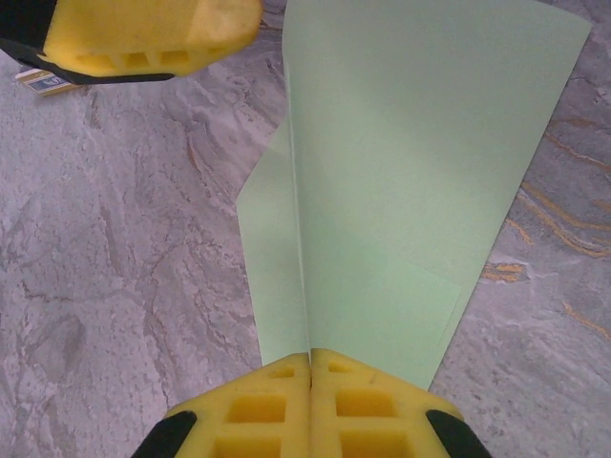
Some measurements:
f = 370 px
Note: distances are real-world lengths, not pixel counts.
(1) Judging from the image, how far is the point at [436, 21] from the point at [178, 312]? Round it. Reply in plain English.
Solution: Best guess: 15 cm.
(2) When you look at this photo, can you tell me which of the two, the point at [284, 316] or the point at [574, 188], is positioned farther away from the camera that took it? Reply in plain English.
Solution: The point at [284, 316] is deeper.
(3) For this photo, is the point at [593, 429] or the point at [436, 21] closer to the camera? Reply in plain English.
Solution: The point at [593, 429] is nearer the lens.
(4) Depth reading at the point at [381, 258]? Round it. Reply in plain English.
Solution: I'd estimate 12 cm.
